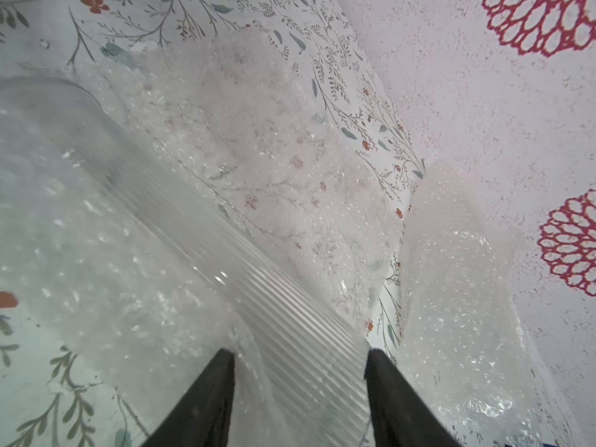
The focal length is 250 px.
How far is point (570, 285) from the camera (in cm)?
42.7
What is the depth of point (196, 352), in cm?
15.1
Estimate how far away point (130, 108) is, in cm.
19.4
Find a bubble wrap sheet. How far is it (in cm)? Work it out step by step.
Location: (465, 362)
Endpoints: (405, 327), (510, 301)
Size in the image = sqrt((510 - 405)^2 + (327 - 301)^2) = 108 px
Real size ≈ 10.4 cm
Depth = focal length * real size / size in the image = 250 * 10.4 / 108 = 24.1 cm
